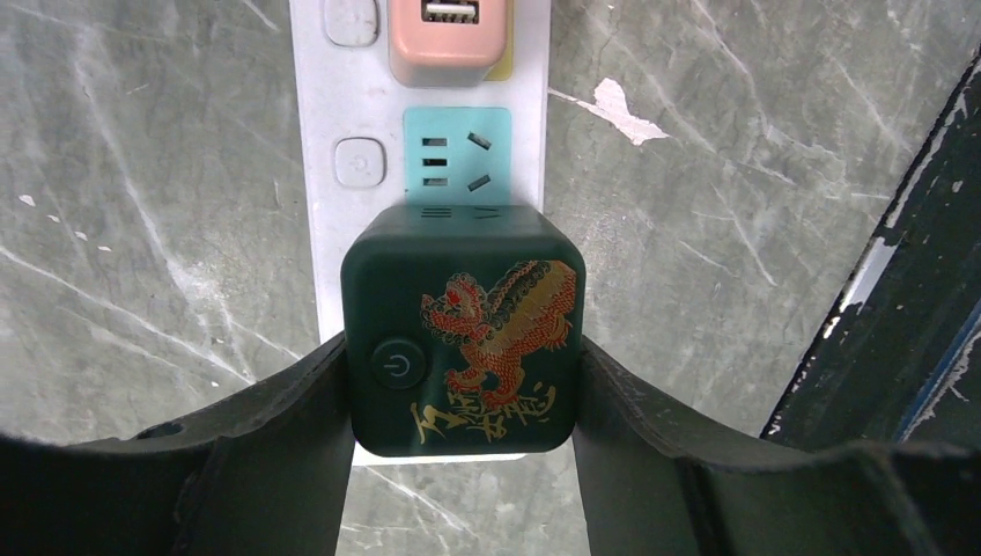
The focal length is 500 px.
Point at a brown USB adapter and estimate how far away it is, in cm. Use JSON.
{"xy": [448, 34], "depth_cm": 10.7}
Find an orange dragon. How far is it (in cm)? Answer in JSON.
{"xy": [502, 323], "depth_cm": 11.3}
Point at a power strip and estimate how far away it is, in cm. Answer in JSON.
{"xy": [359, 107], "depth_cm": 15.3}
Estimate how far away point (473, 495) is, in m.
0.23
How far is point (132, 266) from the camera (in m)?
0.19
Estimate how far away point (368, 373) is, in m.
0.12
